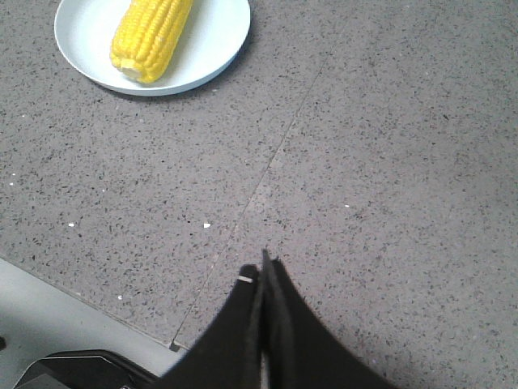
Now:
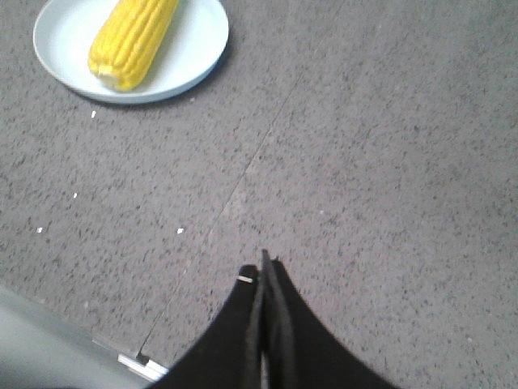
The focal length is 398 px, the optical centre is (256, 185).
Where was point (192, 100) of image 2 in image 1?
[214, 90]
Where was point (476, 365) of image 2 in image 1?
[500, 359]
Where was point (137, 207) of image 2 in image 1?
[164, 201]
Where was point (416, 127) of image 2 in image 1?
[445, 116]
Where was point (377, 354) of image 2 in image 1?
[402, 348]
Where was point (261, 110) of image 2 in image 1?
[285, 100]
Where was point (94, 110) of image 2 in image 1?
[117, 103]
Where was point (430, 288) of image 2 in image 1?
[456, 284]
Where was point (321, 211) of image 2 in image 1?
[347, 206]
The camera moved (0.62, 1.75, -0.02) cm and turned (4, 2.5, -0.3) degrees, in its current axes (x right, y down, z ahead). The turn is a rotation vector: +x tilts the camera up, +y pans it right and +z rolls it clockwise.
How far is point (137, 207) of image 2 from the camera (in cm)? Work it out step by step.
Same point in image 1: (164, 201)
Lens distortion: small
Without the rotation = (164, 201) rotated by (-4, -2.5, 0.3) degrees = (145, 229)
Disparity in y = 229 - 207 = 22 px
Pixels from centre = 229 - 185 = 44 px
Depth = (focal length * move down - pixels from centre * move ahead) / disparity = (398 * 1.75 - 44 * (-0.02)) / 22 = (696.5 - (-0.88)) / 22 = 697.38 / 22 = 31.7 cm
